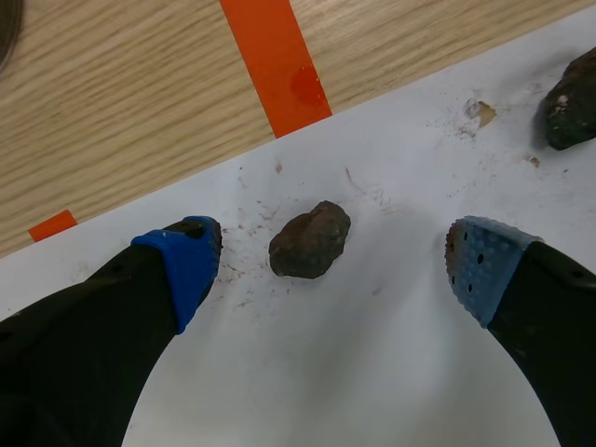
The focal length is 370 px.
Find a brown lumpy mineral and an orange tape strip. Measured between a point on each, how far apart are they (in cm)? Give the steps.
Brown lumpy mineral: at (309, 240), depth ≈ 11.0 cm
Orange tape strip: at (275, 60), depth ≈ 11.7 cm
Gap across the image ≈ 5.9 cm
Depth gap = 11.7 - 11.0 = 0.7 cm
Total distance = sqrt(gap across the image^2 + depth gap^2) = sqrt(5.9^2 + 0.7^2) = 5.9 cm
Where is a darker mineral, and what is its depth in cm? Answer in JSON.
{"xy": [570, 88], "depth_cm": 10.1}
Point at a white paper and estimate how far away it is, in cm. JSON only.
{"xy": [372, 373], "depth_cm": 14.2}
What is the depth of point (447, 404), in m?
0.143
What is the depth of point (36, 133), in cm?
13.0
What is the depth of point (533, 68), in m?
0.111
